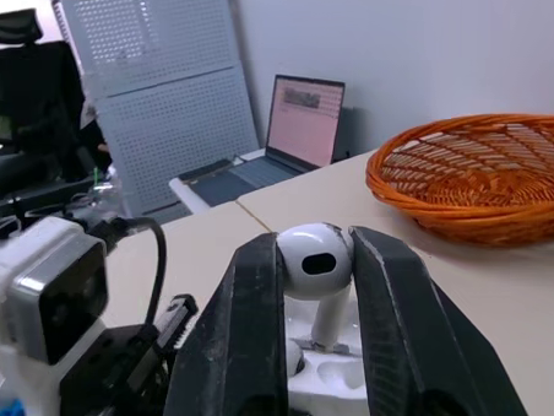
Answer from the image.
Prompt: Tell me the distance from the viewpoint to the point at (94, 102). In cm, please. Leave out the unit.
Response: 146.5

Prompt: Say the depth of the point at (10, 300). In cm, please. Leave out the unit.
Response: 18.8

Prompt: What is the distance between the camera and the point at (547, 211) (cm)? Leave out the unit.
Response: 44.4

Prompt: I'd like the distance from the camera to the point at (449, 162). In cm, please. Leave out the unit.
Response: 66.4

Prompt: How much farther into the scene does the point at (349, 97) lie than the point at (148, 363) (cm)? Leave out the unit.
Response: 85.0

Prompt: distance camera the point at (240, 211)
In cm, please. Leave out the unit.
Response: 70.9

